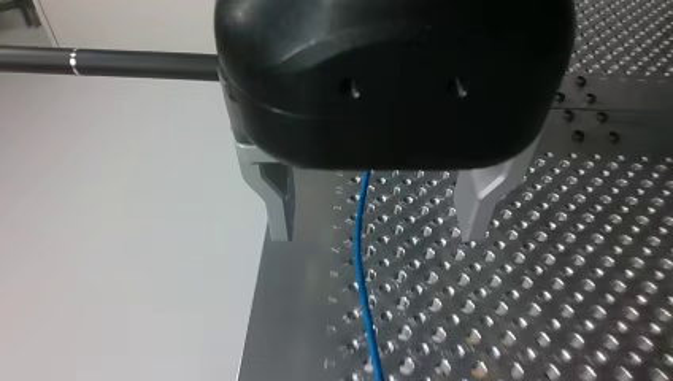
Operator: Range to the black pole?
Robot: It's about 522 millimeters away.
